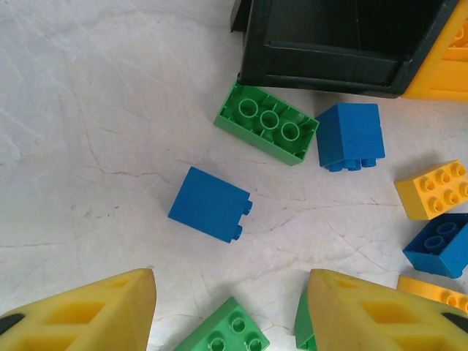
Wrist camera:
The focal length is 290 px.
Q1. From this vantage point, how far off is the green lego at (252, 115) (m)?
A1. 0.193 meters.

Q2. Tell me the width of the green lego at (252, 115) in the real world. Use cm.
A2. 3.4 centimeters.

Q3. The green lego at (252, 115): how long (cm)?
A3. 6.3 centimeters.

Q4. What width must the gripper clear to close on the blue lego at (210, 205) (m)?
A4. 0.038 meters.

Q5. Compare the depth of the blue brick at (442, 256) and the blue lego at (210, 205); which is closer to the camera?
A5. The blue lego.

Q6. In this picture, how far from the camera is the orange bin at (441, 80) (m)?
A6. 0.200 meters.

